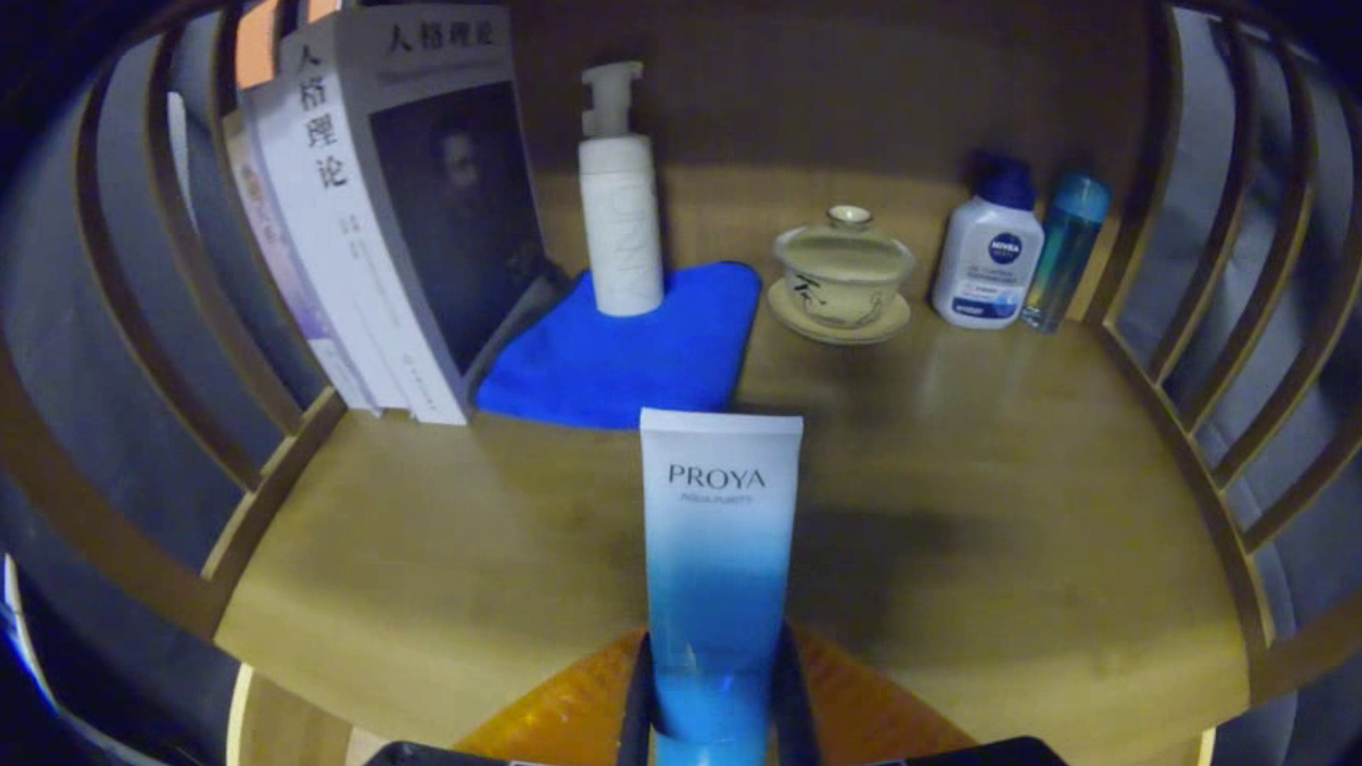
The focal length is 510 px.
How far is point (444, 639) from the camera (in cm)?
16.7
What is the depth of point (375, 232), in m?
0.163
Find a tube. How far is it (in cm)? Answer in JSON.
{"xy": [719, 453], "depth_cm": 11.4}
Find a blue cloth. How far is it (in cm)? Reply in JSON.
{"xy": [592, 366], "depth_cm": 25.7}
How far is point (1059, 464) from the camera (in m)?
0.225
